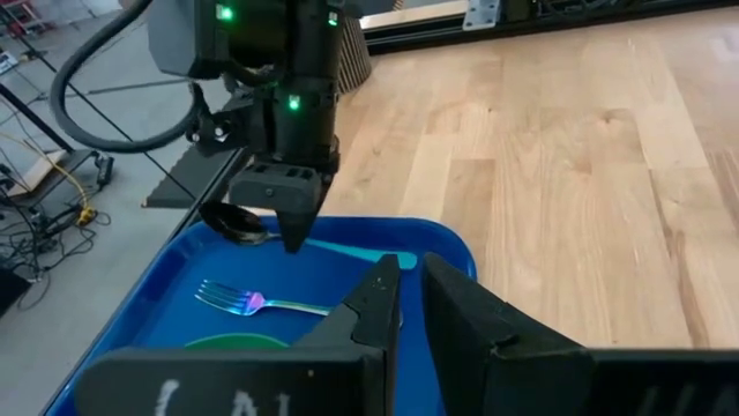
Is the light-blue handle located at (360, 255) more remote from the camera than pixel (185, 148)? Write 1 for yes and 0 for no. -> 0
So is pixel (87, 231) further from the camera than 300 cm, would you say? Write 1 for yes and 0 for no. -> 0
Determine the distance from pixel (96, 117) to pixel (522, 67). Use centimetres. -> Straight-line distance, pixel (96, 117) to pixel (522, 67): 397.3 cm.
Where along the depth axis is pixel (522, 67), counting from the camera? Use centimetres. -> The range from the camera to pixel (522, 67) is 53.4 cm.
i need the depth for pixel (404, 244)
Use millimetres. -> In camera coordinates, pixel (404, 244) has a depth of 376 mm.
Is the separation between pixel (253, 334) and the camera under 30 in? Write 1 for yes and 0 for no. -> 1
